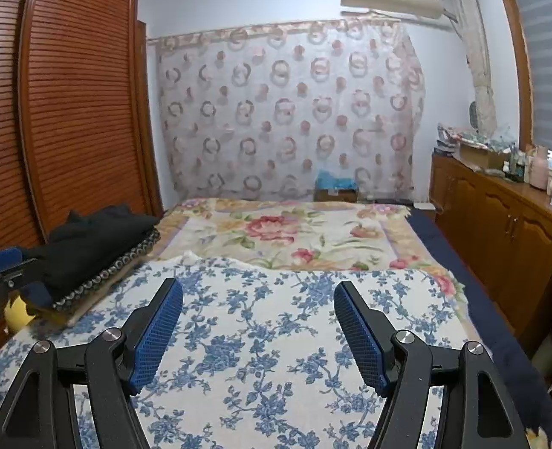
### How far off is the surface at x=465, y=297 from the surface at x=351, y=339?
88 centimetres

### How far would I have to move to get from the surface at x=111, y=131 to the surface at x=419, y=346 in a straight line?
133 centimetres

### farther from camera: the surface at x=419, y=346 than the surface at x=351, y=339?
no

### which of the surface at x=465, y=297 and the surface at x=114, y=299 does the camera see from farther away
the surface at x=465, y=297

